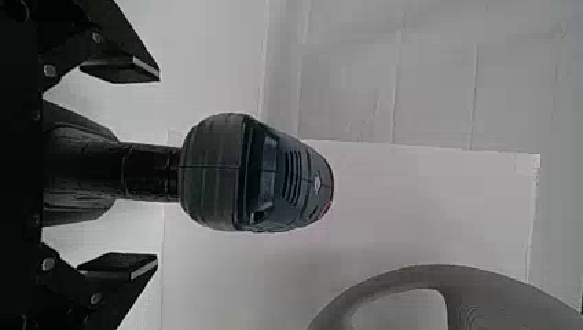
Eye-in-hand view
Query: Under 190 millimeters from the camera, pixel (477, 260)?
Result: no
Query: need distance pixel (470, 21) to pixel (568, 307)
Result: 916 millimeters
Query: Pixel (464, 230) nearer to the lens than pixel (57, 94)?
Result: no
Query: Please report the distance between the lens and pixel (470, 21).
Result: 877 millimeters
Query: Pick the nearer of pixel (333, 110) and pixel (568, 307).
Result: pixel (568, 307)
